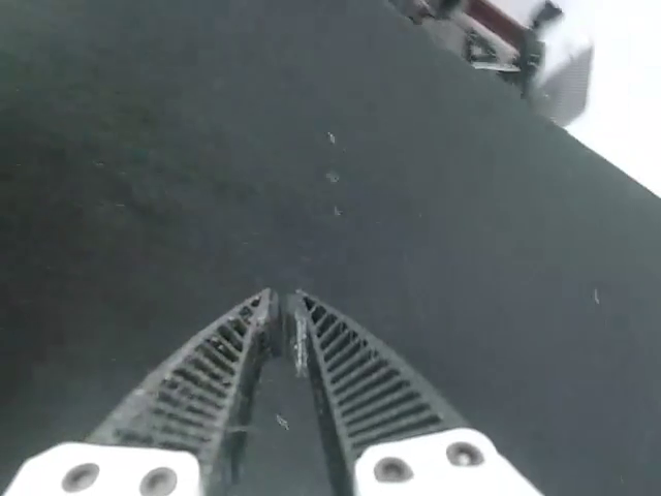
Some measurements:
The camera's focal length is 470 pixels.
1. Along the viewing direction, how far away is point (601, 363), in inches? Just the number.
13.8
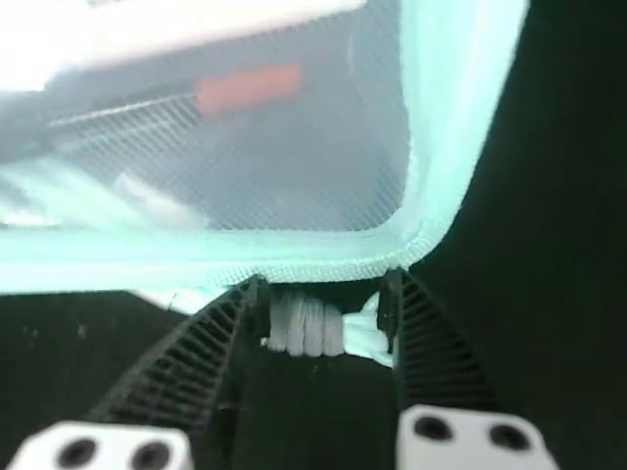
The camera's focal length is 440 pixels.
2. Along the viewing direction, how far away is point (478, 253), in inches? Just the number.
5.7
